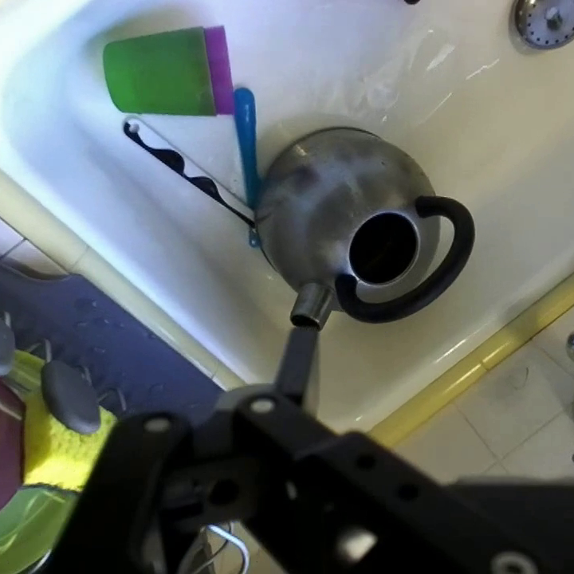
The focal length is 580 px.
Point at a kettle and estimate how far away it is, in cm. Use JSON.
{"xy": [350, 208], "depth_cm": 55.8}
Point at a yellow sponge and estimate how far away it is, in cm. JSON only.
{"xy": [60, 451], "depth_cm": 30.4}
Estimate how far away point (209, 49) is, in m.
0.485
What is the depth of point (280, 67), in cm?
57.7
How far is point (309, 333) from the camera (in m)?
0.149
